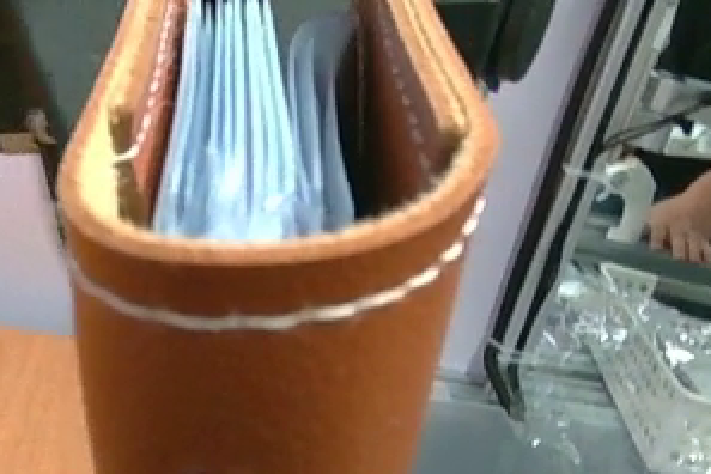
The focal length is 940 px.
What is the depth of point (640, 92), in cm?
75.6
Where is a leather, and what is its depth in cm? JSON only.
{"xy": [266, 367], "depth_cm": 4.3}
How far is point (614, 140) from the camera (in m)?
0.771
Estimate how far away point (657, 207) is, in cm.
136.4
